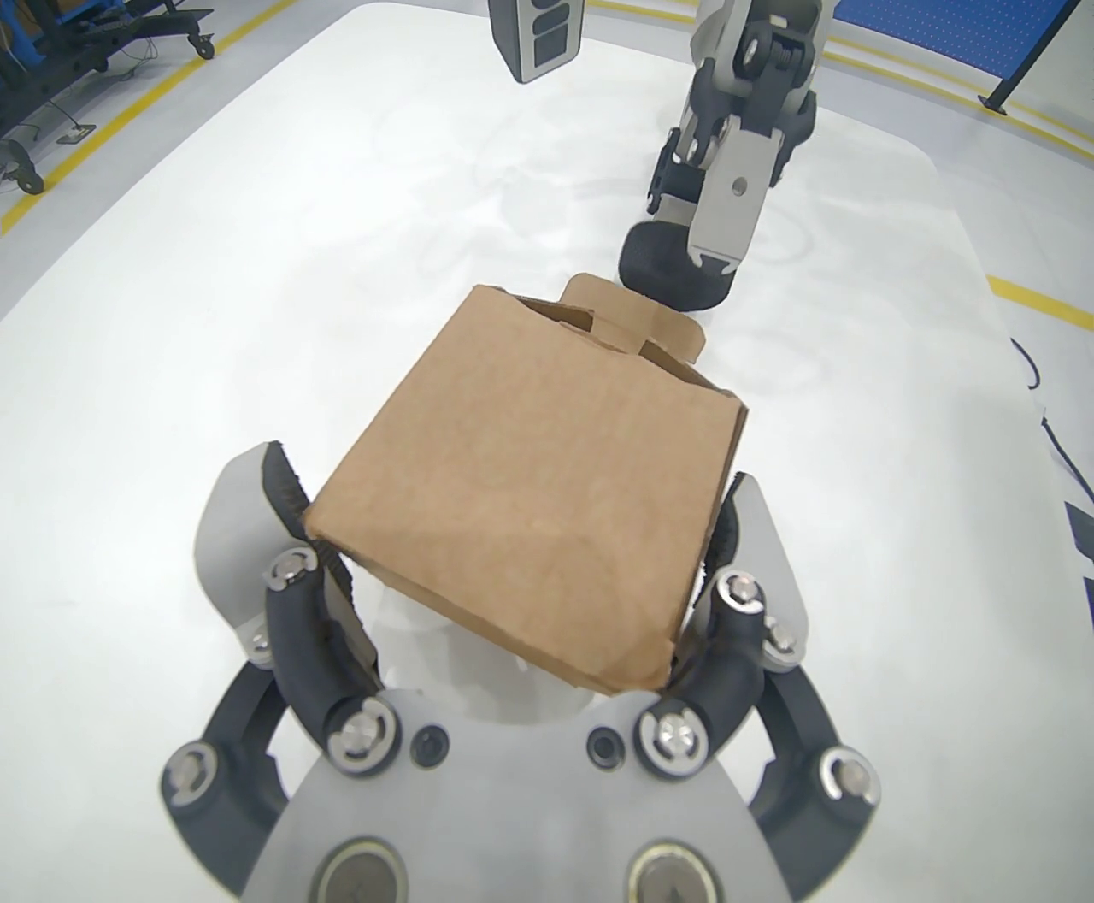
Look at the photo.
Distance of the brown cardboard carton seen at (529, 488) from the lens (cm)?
9.1
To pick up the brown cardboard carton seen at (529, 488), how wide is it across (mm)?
81
